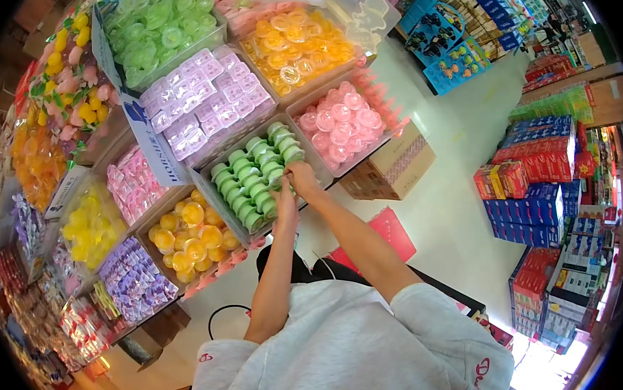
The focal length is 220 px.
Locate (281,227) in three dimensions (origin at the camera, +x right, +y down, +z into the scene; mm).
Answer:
(-69, 76, 507)

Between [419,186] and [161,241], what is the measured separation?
2.05m

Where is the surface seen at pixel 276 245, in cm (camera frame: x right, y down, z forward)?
(-7.9, 11.5, 49.0)

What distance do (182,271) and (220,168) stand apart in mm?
340

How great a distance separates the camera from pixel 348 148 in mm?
665

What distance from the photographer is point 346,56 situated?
558mm

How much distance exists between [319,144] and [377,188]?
0.45 metres

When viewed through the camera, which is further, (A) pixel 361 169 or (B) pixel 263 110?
(A) pixel 361 169

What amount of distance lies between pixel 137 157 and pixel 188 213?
0.768ft

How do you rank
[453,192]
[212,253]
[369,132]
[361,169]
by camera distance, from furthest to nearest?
[453,192] > [361,169] > [369,132] > [212,253]

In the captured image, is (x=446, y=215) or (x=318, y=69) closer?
(x=318, y=69)

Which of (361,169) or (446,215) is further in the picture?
(446,215)

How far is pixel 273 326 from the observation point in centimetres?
38.3

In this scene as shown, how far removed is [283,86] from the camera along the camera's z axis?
53.0cm

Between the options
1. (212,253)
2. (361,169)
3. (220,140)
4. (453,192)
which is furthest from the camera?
(453,192)

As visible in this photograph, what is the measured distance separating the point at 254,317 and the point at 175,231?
15.73 inches

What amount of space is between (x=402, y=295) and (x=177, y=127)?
0.59 meters

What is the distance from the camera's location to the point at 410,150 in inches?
35.50

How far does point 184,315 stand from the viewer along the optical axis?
47.47 inches

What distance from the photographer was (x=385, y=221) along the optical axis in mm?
1522

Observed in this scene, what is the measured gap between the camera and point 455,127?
165.4 cm

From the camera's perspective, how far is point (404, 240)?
1.50 metres

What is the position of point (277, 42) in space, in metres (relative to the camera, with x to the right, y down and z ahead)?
(-0.089, -0.405, 0.482)
